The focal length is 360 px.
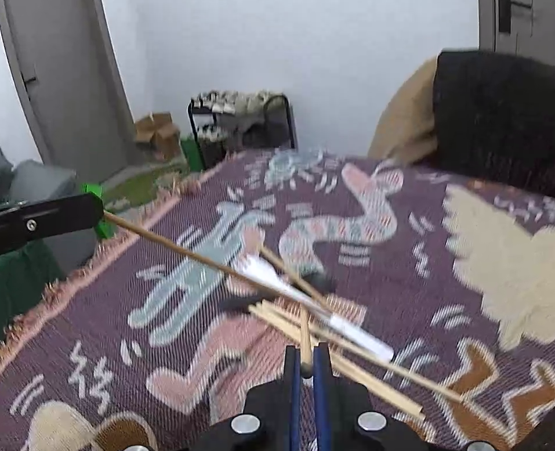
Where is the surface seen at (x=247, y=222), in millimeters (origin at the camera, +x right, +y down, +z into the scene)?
(-37, -4, 441)

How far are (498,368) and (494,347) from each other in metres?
0.020

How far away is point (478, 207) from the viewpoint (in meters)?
0.395

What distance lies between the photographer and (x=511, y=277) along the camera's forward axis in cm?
29.3

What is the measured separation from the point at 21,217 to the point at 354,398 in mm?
161

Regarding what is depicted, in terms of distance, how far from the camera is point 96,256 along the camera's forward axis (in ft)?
1.432

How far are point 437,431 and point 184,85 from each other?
8.148ft

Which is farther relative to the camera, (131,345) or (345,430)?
(131,345)

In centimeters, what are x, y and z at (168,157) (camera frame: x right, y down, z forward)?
(-84.3, -53.4, 264.2)

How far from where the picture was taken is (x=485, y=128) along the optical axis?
1.544 ft

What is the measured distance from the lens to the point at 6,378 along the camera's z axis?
284 mm

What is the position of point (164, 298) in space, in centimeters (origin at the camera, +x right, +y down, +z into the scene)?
(-11.8, 7.3, 35.1)

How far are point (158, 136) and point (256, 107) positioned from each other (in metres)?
1.063

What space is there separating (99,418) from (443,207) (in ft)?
1.425

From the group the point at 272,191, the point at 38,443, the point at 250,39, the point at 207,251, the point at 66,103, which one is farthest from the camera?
the point at 66,103

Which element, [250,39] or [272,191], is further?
[250,39]

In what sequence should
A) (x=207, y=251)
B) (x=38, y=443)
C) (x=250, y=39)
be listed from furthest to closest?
(x=250, y=39), (x=207, y=251), (x=38, y=443)

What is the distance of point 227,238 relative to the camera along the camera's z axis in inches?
16.53

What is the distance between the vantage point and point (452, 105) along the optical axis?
0.511m

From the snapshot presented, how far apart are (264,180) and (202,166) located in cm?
192.6

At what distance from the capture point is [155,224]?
479 millimetres

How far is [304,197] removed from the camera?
18.46 inches

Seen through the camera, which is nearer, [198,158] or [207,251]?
[207,251]
